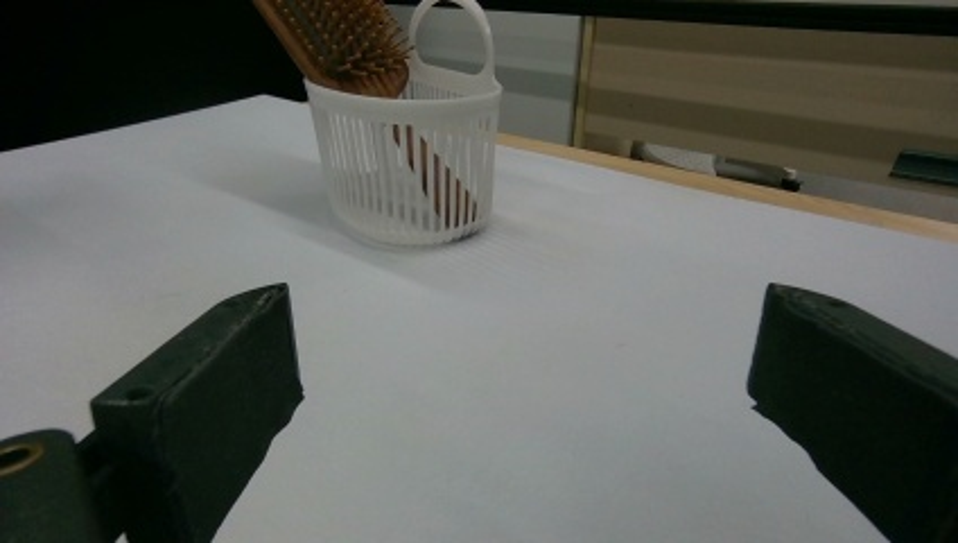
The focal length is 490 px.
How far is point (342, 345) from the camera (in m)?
0.241
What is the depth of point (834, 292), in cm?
28.0
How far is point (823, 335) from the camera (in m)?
0.076
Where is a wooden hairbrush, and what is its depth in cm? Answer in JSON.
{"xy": [340, 37], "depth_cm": 31.0}
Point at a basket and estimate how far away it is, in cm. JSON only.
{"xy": [407, 148], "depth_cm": 27.9}
